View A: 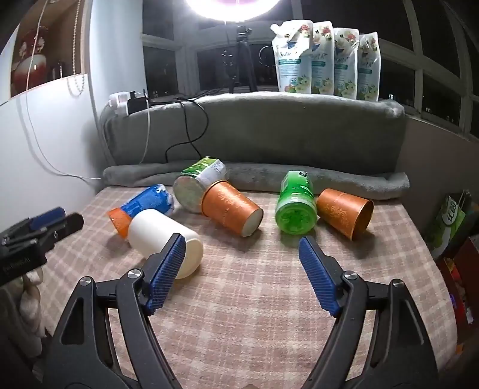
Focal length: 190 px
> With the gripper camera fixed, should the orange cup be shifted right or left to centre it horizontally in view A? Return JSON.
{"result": "left"}
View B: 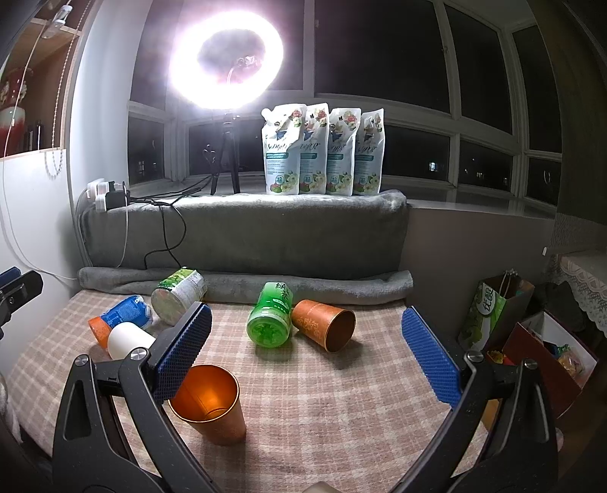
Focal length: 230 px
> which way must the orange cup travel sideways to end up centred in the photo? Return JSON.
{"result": "right"}
